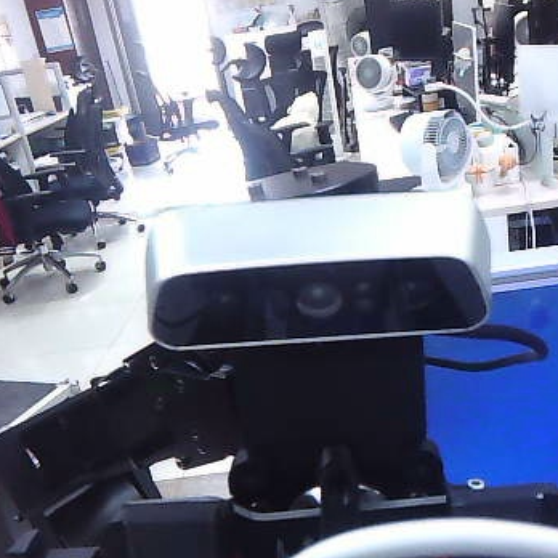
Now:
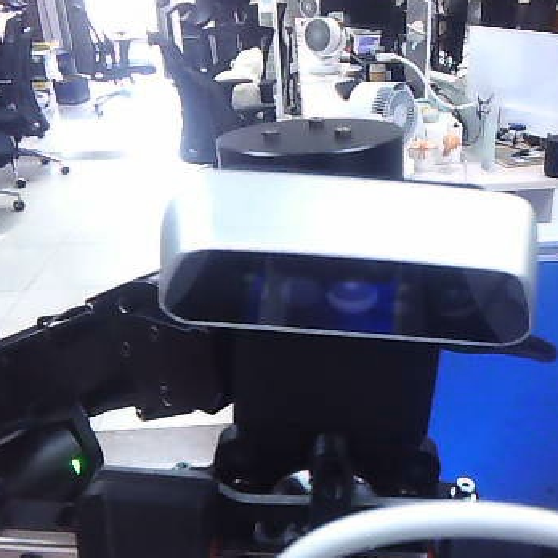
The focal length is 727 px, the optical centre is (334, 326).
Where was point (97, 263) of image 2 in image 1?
hidden
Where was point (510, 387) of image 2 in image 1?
out of view
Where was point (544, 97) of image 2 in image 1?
out of view
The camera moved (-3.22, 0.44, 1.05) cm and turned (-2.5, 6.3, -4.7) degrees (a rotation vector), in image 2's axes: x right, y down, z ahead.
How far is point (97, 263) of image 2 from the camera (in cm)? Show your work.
In image 1: hidden, so can't triangulate
Depth by eye ≈ 327.4 cm
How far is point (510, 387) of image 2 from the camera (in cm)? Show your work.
In image 1: out of view, so can't triangulate
Depth by eye ≈ 64.8 cm
